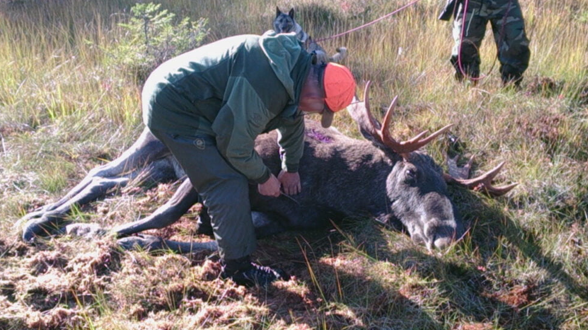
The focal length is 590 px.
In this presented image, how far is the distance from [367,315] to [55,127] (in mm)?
4011

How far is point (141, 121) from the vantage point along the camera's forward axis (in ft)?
20.7

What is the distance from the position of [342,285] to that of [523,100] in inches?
142

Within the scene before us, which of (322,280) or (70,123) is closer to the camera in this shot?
(322,280)

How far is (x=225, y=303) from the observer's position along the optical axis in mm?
4151

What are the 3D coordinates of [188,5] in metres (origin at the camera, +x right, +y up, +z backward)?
(-1.86, 2.82, -10.45)

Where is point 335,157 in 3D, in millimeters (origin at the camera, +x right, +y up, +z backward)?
(372, 70, -5284)

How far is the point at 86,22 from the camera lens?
366 inches

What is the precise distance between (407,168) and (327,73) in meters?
1.75

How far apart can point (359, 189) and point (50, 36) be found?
5612mm

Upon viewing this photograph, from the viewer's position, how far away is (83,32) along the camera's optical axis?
8.50m

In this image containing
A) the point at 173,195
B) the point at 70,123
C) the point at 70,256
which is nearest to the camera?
the point at 70,256

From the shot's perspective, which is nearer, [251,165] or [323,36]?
[251,165]

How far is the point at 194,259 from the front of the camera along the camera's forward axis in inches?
182

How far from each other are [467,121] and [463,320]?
8.81 feet

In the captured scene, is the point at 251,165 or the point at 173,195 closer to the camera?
the point at 251,165

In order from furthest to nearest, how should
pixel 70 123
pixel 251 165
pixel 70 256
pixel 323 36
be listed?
1. pixel 323 36
2. pixel 70 123
3. pixel 70 256
4. pixel 251 165

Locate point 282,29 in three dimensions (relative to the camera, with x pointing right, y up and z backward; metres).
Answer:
(-0.16, 1.84, -8.02)

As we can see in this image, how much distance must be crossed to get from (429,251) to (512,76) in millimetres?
3259

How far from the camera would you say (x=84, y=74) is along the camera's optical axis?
722cm

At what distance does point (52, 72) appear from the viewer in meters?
7.19

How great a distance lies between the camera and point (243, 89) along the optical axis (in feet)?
11.6

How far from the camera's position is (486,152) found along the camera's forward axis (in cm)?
592
